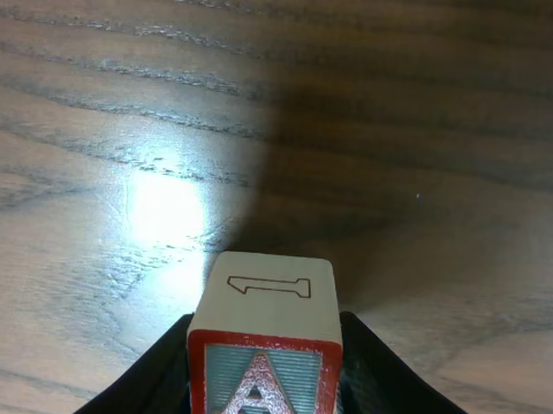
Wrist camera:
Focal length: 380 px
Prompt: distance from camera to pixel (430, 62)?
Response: I'd estimate 0.078 metres.

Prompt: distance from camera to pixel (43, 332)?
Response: I'd estimate 0.112 metres.

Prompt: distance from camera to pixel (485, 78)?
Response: I'd estimate 0.078 metres.

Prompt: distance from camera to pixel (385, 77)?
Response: I'd estimate 0.079 metres.

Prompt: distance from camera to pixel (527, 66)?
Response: I'd estimate 0.077 metres.

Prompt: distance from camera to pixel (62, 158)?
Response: I'd estimate 0.090 metres.

